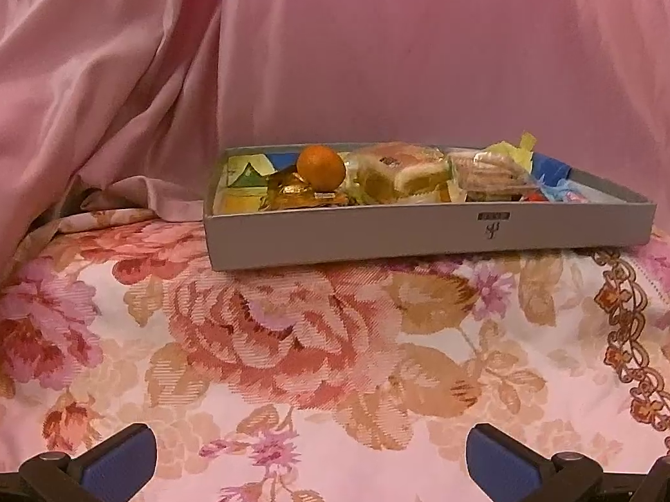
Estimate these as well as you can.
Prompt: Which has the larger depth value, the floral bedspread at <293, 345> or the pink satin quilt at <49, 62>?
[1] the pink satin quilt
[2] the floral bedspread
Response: 1

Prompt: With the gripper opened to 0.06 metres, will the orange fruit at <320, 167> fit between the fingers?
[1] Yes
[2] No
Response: 1

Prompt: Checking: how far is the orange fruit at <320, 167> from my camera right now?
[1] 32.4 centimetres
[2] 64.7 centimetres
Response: 1

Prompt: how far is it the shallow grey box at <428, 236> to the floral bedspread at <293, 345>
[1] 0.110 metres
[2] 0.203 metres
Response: 1

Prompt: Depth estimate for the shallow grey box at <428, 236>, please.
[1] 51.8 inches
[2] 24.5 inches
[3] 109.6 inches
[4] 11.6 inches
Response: 4

